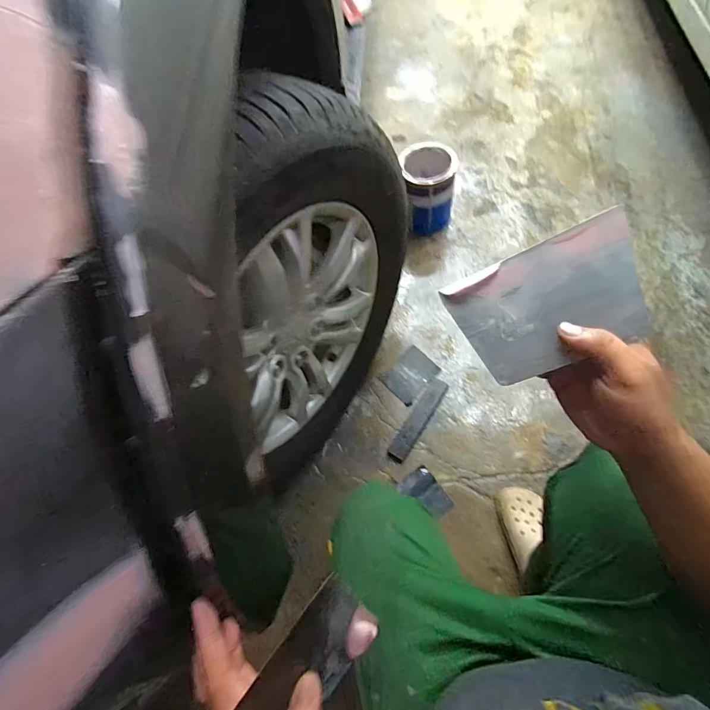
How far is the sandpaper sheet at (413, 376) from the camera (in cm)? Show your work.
Endpoints: (427, 355), (392, 393)
True size ~ 13.8 cm
Size in the image = sqrt((427 - 392)**2 + (393 - 355)**2) = 52 px
Focal length ~ 390 px
Distance from the camera = focal length * true size / size in the image = 390 * 13.8 / 52 = 103.5 cm
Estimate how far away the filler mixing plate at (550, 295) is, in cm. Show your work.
Endpoints: (448, 312), (628, 225)
True size ~ 16.2 cm
Size in the image = sqrt((628 - 448)**2 + (312 - 225)**2) = 200 px
Distance from the camera = focal length * true size / size in the image = 390 * 16.2 / 200 = 31.6 cm
